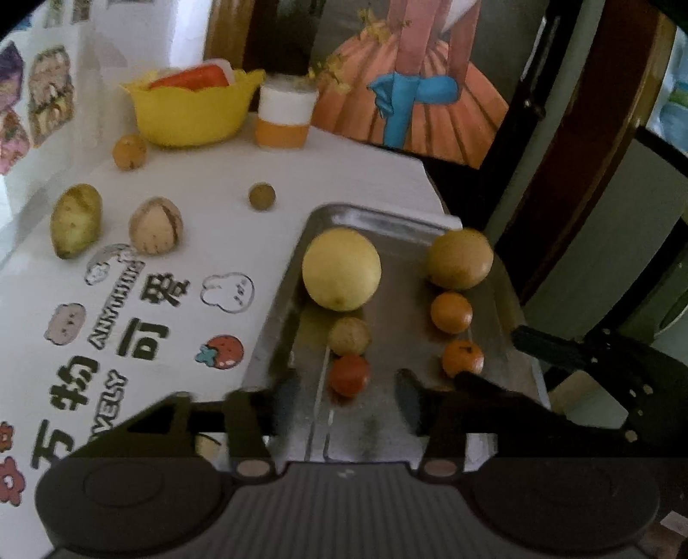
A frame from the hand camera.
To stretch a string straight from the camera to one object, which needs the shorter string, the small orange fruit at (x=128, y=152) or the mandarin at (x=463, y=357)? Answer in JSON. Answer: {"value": "the mandarin"}
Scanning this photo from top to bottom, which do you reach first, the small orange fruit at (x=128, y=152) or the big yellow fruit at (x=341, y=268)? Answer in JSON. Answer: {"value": "the small orange fruit"}
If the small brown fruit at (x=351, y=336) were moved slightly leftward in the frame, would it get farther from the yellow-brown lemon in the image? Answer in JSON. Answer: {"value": "yes"}
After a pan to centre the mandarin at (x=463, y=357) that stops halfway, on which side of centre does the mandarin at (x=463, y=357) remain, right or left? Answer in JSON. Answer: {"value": "right"}
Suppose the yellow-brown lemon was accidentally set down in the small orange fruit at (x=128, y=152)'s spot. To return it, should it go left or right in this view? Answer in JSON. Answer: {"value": "right"}
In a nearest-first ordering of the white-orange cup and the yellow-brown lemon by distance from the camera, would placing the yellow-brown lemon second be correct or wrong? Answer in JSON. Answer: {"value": "wrong"}
